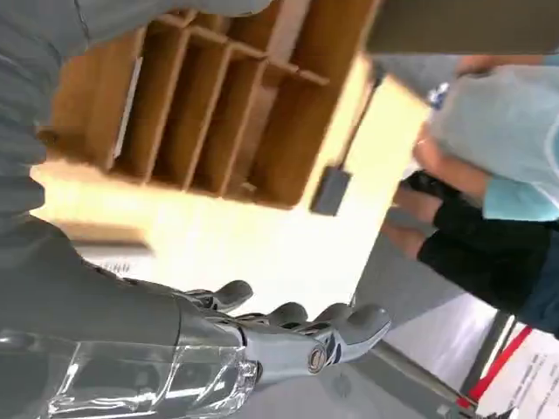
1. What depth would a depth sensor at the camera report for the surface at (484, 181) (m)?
0.93 meters.
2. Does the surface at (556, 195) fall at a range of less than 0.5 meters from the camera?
Nope.
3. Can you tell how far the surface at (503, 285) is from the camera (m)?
1.37 meters.
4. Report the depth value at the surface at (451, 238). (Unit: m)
1.56 meters.
